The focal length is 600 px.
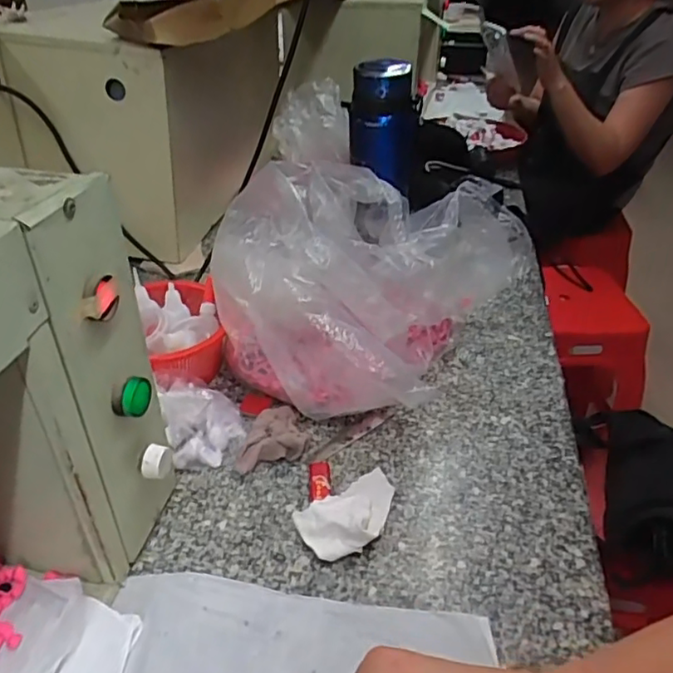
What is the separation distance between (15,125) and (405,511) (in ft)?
2.241

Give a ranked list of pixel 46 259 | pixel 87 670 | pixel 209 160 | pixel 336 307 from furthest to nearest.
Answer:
pixel 209 160, pixel 336 307, pixel 87 670, pixel 46 259

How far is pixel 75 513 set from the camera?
395mm

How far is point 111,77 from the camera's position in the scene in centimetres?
73.1

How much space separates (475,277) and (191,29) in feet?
1.515

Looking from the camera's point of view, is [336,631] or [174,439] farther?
[174,439]

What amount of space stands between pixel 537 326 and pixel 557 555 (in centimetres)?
33.4

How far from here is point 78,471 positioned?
36.9 centimetres

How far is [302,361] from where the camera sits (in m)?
0.575

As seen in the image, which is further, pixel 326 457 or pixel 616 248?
pixel 616 248

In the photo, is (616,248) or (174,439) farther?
(616,248)

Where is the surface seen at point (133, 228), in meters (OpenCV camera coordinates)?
(-0.302, -0.161, 0.887)

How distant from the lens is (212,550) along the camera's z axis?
1.559 ft

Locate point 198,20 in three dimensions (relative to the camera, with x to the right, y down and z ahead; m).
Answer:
(-0.162, -0.373, 0.704)

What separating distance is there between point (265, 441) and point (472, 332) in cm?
31.1

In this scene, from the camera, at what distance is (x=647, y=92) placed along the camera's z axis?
1.220 m

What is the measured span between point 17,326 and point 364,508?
0.950 feet

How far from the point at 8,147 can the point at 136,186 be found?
0.162 metres

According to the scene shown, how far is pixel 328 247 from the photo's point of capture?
21.63 inches

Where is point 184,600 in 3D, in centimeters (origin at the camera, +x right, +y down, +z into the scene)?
(-10.8, 18.6, 42.1)

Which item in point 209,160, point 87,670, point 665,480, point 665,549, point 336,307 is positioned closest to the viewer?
point 87,670

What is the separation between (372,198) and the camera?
25.33 inches

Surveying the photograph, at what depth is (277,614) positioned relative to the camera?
1.394ft
